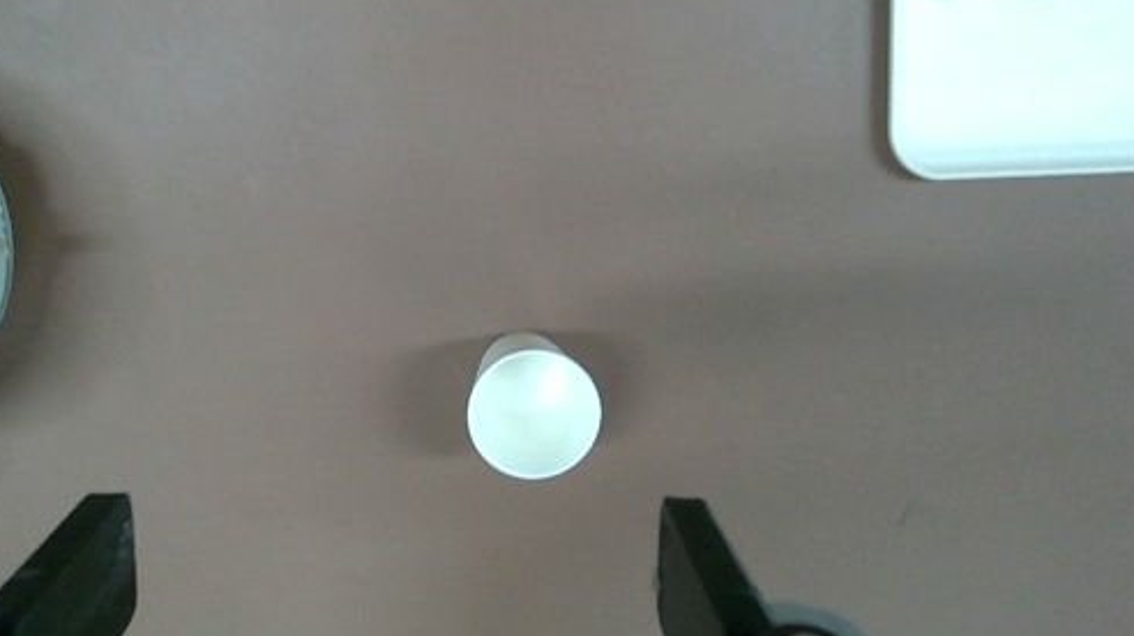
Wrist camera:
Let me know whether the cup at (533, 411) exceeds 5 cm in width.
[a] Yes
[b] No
[a] Yes
